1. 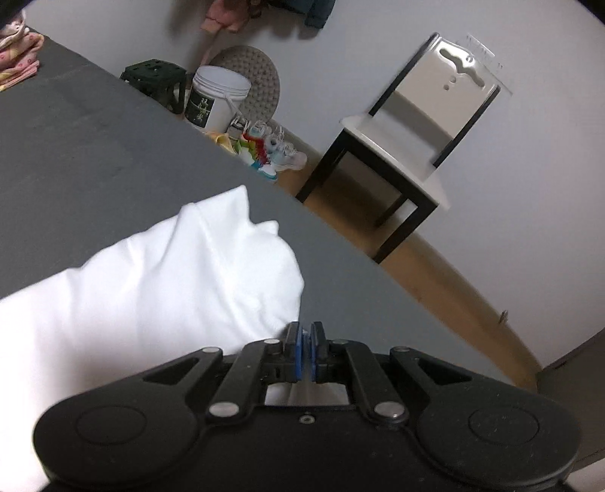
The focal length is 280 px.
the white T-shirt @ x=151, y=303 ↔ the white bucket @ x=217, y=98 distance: 42 inches.
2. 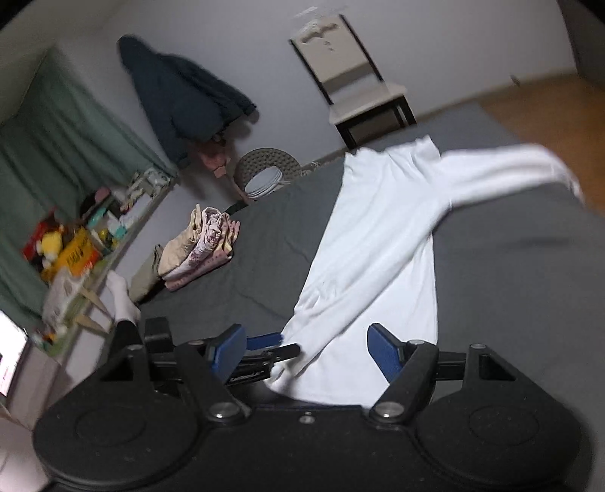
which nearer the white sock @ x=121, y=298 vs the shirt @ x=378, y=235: The shirt.
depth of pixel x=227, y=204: 76 inches.
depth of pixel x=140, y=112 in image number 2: 53 inches.
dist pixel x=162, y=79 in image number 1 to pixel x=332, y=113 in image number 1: 29 inches.
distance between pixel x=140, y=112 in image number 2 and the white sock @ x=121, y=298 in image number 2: 53 inches.
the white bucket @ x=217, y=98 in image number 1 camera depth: 36 inches.
